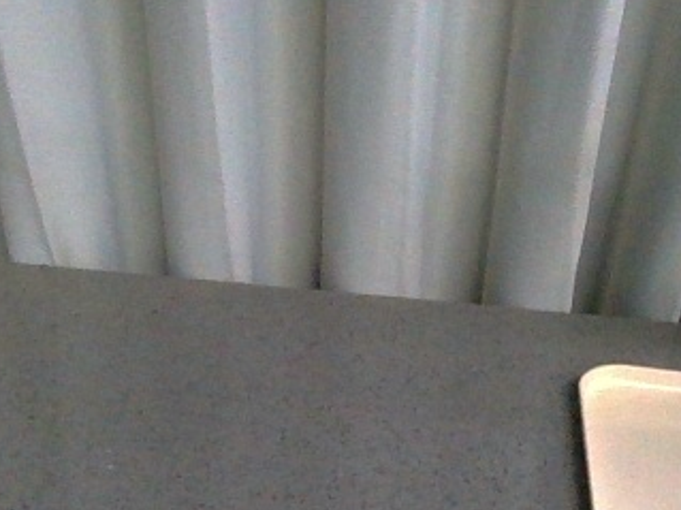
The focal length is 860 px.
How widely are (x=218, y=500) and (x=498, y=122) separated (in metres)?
0.359

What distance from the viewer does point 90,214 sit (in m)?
0.724

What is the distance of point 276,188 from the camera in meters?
0.704

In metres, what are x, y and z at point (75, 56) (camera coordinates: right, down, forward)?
(-0.201, -0.149, 0.660)

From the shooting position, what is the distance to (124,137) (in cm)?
69.5

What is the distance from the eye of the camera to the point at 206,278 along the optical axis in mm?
732

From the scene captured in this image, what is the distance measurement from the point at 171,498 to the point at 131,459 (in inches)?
1.84

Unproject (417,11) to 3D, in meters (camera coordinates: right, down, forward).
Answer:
(0.051, -0.161, 0.597)

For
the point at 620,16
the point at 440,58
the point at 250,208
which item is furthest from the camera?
the point at 250,208

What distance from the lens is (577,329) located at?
674 mm

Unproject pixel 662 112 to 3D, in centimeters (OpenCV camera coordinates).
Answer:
(22.8, -9.9, 63.0)

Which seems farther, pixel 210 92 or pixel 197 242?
pixel 197 242

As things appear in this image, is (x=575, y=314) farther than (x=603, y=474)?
Yes

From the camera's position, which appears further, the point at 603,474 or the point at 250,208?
the point at 250,208

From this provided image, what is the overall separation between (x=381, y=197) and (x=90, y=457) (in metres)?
0.298

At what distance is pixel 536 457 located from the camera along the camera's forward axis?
1.669 ft

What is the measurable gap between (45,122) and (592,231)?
0.435 m

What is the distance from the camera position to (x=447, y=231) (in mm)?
701

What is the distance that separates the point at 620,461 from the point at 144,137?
1.421ft

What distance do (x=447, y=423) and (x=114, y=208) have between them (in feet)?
1.168

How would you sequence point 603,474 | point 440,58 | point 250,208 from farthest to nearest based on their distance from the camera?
point 250,208 → point 440,58 → point 603,474

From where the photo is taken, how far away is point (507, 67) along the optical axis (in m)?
0.639

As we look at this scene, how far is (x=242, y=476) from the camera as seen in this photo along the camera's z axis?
480 mm
